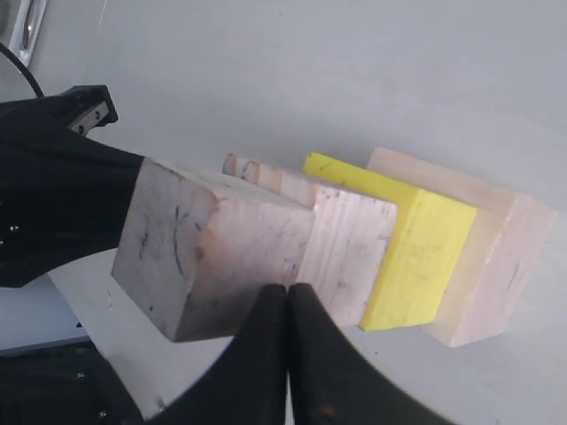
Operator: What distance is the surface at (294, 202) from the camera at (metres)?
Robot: 0.137 metres.
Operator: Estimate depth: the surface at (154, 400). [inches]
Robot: 19.7 inches.
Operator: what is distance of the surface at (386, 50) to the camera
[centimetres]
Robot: 34.7 centimetres.
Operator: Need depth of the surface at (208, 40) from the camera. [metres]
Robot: 0.521 metres.
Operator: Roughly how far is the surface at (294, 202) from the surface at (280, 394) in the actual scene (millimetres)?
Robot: 73 millimetres.
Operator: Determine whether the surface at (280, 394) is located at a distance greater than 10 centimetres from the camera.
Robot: No.
